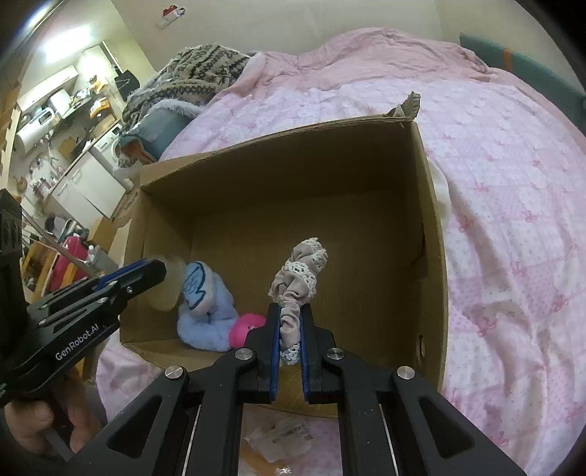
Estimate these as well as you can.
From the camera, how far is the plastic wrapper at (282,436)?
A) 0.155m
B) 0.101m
A
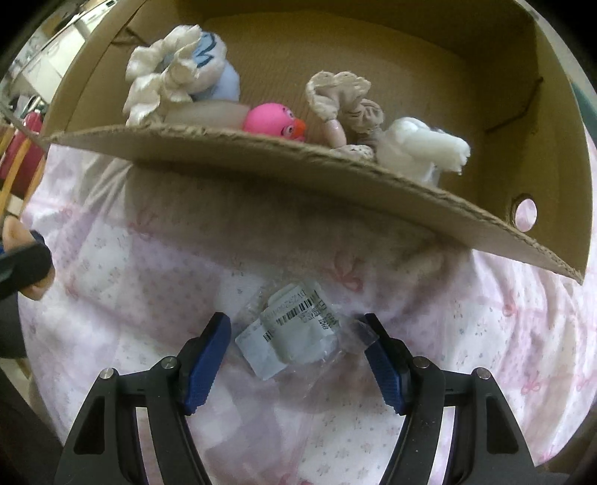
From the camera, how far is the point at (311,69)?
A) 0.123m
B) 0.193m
A
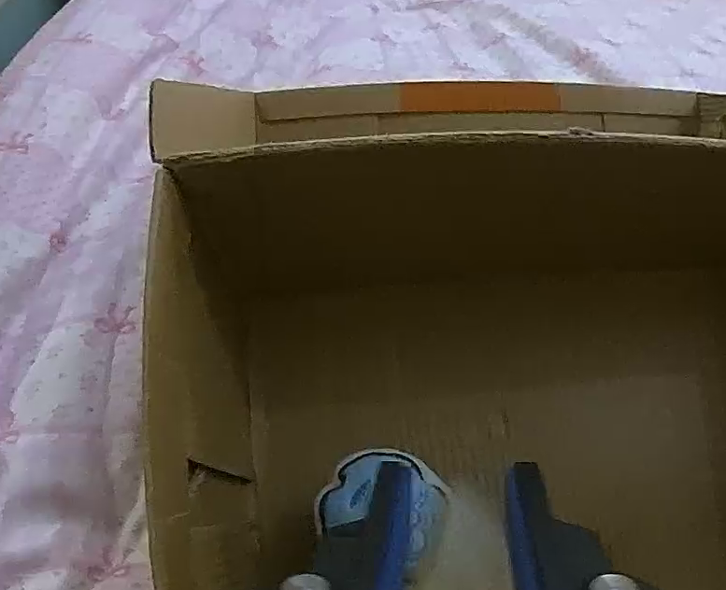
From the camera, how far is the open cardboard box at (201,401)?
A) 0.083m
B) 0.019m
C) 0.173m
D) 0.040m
C
